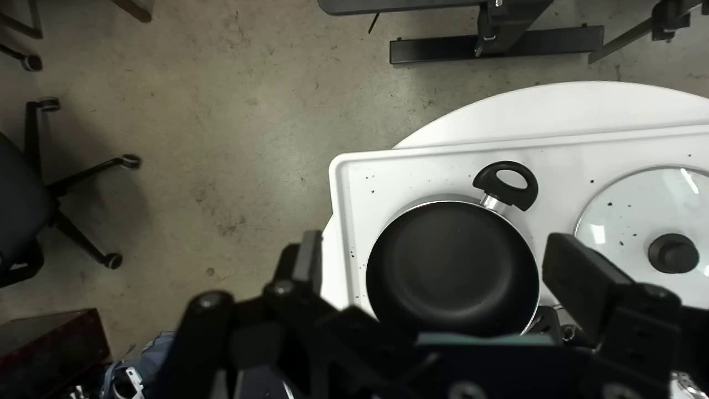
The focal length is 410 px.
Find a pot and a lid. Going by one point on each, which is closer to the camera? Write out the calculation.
Pot: at (451, 249), depth ≈ 69.9 cm
Lid: at (626, 216), depth ≈ 62.9 cm
Depths: 62.9 < 69.9
Answer: lid
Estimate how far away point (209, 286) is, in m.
1.854
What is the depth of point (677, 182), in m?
0.605
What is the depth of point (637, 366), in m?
0.082
